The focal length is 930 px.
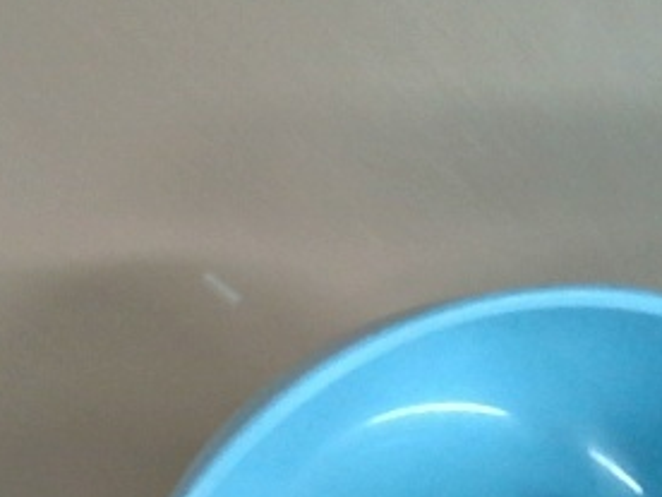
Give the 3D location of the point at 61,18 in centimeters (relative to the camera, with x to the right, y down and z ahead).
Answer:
(-6.5, -5.5, 22.4)

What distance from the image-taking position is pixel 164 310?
24.0 cm

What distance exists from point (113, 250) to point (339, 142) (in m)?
0.064

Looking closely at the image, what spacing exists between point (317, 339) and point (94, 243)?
65 mm

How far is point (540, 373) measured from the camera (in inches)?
6.82

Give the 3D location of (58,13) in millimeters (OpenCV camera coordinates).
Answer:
(-66, -57, 224)

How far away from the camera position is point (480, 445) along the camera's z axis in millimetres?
179

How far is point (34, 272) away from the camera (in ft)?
0.757

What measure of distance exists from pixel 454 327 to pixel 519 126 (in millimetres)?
103

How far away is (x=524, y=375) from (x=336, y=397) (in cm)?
3.4

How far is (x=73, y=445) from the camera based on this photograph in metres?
0.239

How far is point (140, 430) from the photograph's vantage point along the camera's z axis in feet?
0.797

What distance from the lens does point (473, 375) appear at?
0.174m

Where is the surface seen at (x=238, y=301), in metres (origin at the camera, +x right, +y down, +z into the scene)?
(-0.025, 0.014, 0.244)

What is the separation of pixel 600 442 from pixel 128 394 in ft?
0.395

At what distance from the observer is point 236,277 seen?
0.244 meters

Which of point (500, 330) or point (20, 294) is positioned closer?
point (500, 330)

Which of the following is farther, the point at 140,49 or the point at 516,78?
the point at 516,78

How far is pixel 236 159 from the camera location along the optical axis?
239 mm

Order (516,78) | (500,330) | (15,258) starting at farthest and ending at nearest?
(516,78) → (15,258) → (500,330)

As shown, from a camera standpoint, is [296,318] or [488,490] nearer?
[488,490]

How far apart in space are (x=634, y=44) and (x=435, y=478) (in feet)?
0.450

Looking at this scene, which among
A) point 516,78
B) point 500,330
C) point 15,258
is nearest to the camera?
point 500,330
